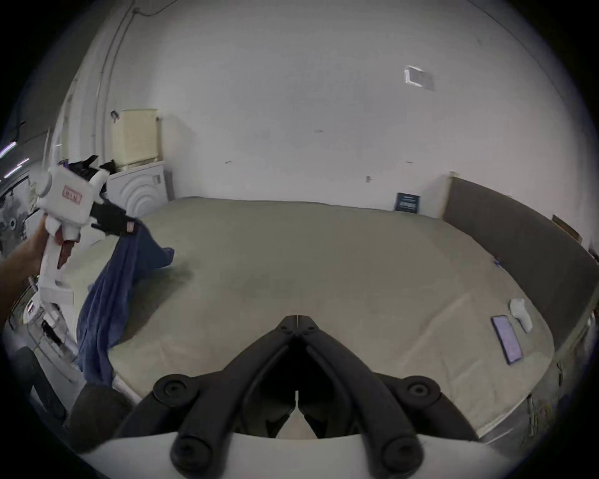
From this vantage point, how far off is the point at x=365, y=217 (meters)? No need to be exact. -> 0.91
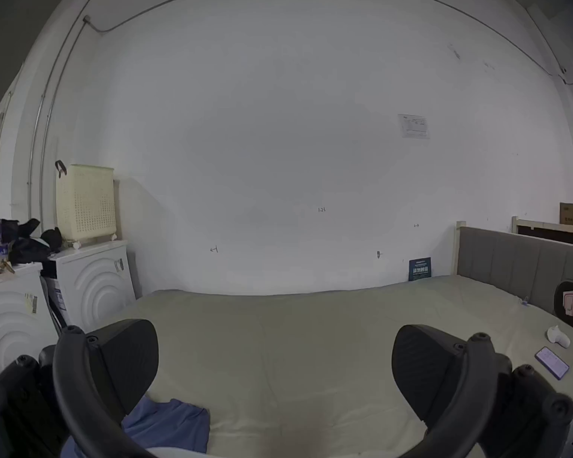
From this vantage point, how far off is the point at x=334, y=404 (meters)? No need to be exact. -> 0.40
